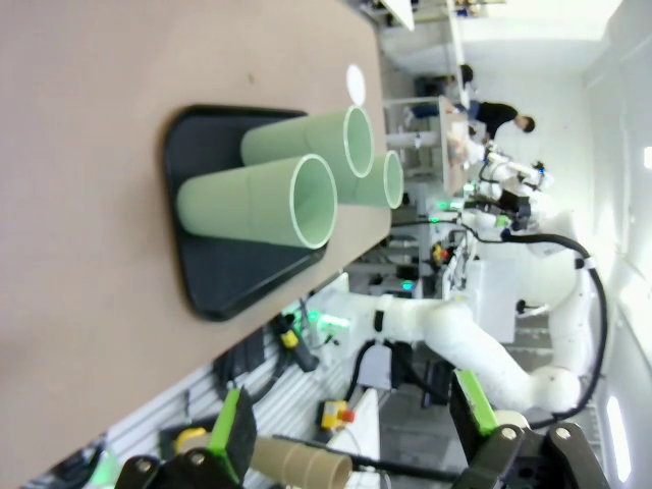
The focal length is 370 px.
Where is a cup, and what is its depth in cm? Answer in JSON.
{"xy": [277, 203], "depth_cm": 30.8}
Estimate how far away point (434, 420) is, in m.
3.663
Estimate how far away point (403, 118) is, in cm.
361.2
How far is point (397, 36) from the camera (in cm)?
310.5
